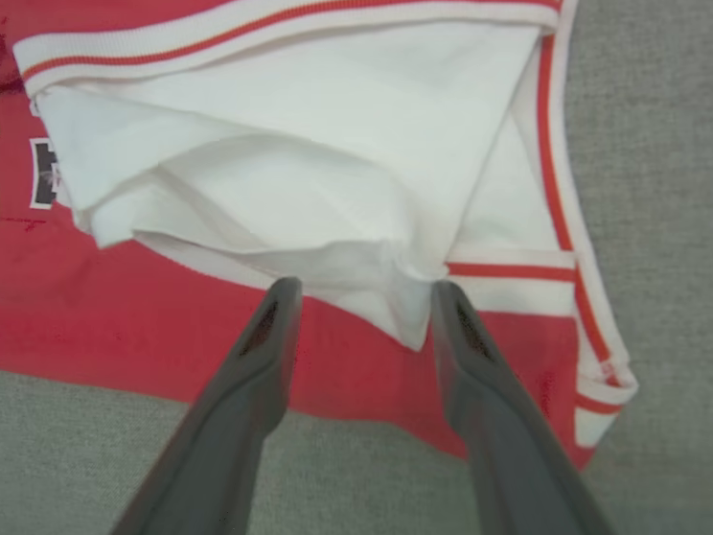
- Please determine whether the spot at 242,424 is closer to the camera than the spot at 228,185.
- Yes
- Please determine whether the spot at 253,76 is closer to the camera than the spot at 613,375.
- No
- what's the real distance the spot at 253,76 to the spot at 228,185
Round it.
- 3 centimetres
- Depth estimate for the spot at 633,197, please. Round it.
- 12 centimetres
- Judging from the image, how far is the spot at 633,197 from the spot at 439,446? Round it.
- 9 centimetres
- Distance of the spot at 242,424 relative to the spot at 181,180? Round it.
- 9 centimetres
